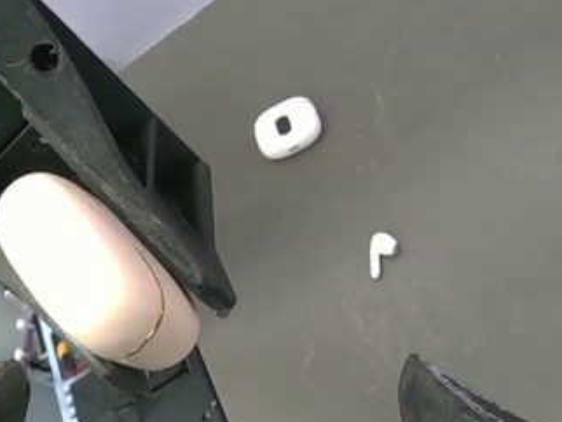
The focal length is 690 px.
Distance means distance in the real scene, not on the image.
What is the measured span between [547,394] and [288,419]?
0.165 metres

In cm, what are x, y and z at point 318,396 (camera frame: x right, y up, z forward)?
(2.6, -12.7, 46.1)

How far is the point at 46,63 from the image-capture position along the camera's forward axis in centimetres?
18.2

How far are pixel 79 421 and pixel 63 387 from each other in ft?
0.122

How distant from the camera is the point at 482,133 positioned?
1.671 ft

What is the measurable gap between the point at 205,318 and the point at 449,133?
230 mm

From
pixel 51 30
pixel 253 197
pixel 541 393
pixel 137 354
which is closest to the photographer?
pixel 137 354

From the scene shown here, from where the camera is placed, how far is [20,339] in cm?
59.1

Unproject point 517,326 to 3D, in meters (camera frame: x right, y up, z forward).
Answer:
(0.147, -0.073, 0.432)

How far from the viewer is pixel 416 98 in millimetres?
548

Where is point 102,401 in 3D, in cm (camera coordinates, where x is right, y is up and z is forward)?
(-14.2, -15.1, 52.1)

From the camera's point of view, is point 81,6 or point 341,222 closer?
point 341,222

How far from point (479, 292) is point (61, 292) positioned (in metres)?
0.356

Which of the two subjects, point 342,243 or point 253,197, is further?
point 253,197

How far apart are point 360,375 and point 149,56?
0.415 m

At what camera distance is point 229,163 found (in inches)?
23.44

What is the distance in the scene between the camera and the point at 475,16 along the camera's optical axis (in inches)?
22.15

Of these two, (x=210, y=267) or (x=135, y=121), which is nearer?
(x=210, y=267)

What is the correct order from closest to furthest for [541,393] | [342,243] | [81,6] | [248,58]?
[541,393] → [342,243] → [248,58] → [81,6]

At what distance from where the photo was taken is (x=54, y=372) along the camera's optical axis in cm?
55.7

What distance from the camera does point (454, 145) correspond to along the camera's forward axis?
1.686ft

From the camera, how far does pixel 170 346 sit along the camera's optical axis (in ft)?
0.485

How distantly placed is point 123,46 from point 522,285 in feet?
1.659
